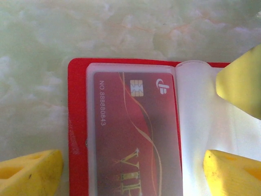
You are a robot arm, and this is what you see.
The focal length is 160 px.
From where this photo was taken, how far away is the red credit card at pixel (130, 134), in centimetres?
About 10 centimeters
